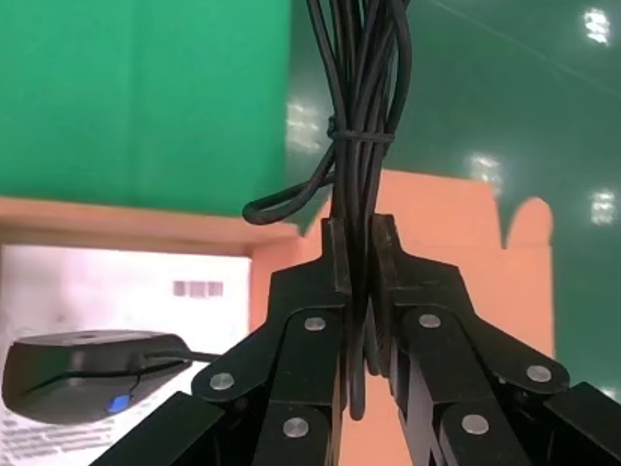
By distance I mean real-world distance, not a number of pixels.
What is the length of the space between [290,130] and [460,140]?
0.662ft

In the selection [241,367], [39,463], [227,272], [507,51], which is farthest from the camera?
[507,51]

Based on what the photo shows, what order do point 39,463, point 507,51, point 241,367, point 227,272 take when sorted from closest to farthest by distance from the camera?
1. point 241,367
2. point 39,463
3. point 227,272
4. point 507,51

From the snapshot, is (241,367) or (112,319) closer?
(241,367)

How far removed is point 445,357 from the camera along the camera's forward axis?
4.10 inches

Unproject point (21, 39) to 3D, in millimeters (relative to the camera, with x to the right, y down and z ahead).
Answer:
(-154, -103, 350)

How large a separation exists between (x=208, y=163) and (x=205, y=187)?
1.6cm

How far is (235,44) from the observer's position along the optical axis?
1.438 ft

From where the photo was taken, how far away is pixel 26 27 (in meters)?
0.352

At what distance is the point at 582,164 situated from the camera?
74.3cm

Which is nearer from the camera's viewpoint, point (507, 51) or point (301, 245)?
point (301, 245)

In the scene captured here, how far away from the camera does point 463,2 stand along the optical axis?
2.060 ft

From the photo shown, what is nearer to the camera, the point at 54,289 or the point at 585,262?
the point at 54,289

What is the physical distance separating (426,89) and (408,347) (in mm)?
492

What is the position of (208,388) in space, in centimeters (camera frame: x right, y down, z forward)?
(-1.6, 2.4, 10.0)

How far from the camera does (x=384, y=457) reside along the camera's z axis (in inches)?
17.06

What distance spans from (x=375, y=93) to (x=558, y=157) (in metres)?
0.623

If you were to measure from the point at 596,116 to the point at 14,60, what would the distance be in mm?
659

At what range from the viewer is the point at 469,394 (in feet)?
0.310

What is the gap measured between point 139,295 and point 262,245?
90 mm

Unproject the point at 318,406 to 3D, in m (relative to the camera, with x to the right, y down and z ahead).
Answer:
(0.001, 0.025, 0.094)

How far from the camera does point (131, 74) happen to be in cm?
38.8

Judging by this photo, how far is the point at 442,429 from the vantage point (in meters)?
0.089
